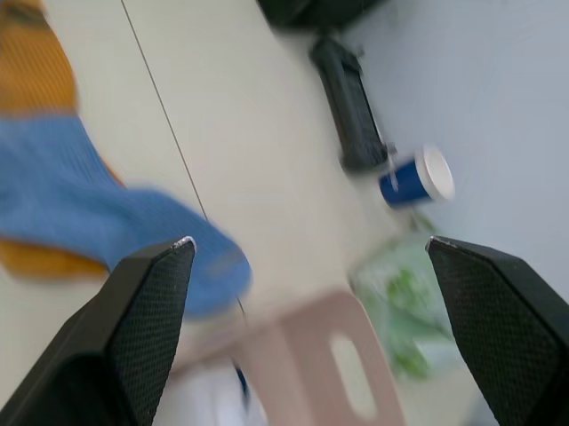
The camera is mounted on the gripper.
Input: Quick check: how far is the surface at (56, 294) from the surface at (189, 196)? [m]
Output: 0.124 m
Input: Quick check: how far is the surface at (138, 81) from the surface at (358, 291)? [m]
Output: 0.323 m
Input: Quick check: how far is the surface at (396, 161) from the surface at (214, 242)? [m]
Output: 0.381 m
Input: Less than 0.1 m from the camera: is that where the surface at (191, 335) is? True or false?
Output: false
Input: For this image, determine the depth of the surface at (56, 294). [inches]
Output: 8.4 in
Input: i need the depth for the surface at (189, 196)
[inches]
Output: 11.8 in
